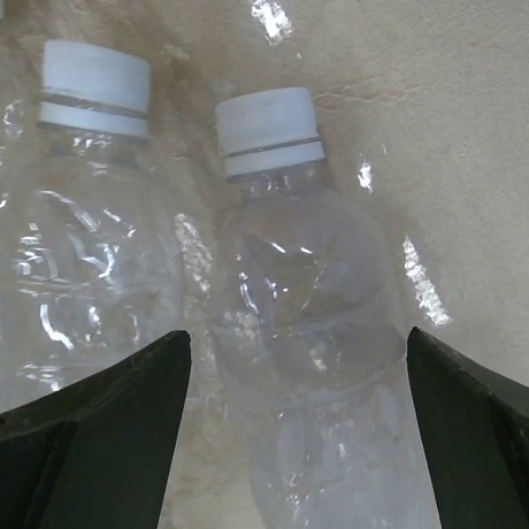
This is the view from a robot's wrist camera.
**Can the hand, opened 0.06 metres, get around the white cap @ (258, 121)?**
yes

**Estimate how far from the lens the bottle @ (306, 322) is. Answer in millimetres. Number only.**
162

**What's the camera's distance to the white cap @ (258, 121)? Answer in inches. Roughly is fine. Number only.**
6

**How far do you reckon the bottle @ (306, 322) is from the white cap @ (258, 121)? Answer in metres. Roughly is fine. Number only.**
0.07

